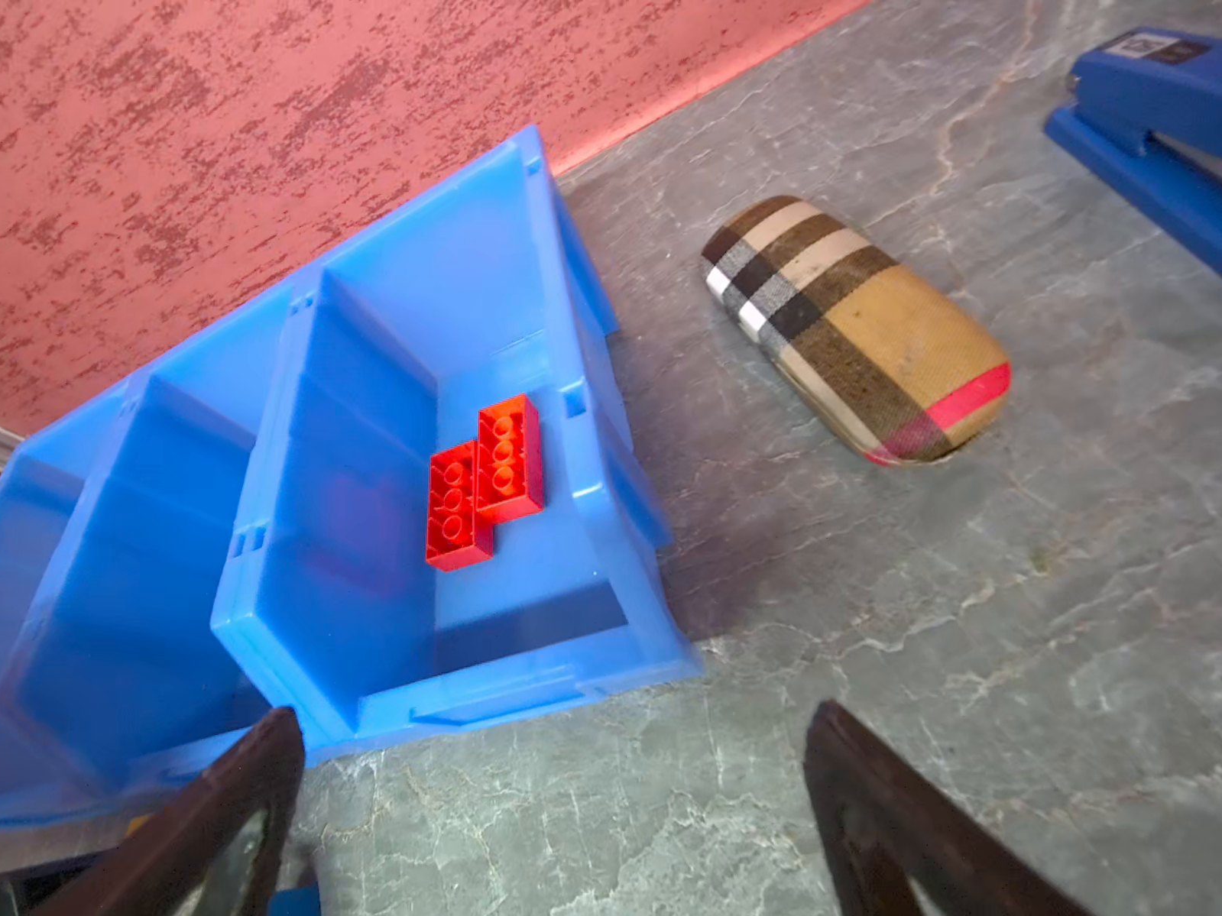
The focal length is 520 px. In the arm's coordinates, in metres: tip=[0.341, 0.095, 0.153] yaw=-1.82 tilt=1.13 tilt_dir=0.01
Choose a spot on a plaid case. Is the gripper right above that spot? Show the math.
Plaid case: at (899, 370)
Spot straight below the gripper: (717, 780)
Error right in the picture ≈ 0.104 m
Error up in the picture ≈ 0.124 m
Picture right, in the arm's axes = (cos(yaw), sin(yaw)) = (cos(-1.82), sin(-1.82)) = (-0.247, -0.969)
Picture up, in the arm's axes = (-sin(yaw), cos(yaw)) = (0.969, -0.247)
Move = error right × picture right + error up × picture up = 0.104 × (-0.247, -0.969) + 0.124 × (0.969, -0.247) = (0.094, -0.131) m
Goal = tip + move = (0.341, 0.095) + (0.094, -0.131) = (0.435, -0.036) m
Length of the move = √(0.094² + (-0.131)²) = 0.161 m
Lined up (within 0.02 m)? 0.161 ≥ 0.02, so no
